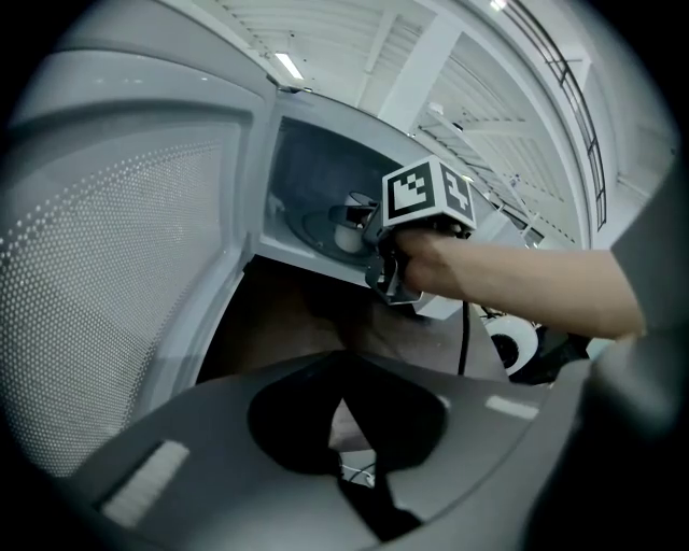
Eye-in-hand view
depth of the cup located at (350,232)
In cm, please.
26.2 cm

What's the depth to point (383,340)? In cm, please.
24.2 cm

Tell me the distance between point (219,236) and the cup located at (350,232). In cm, please.
18.7 cm

Which one is farther, camera-wise: point (473,197) or point (244,159)?
Point (473,197)

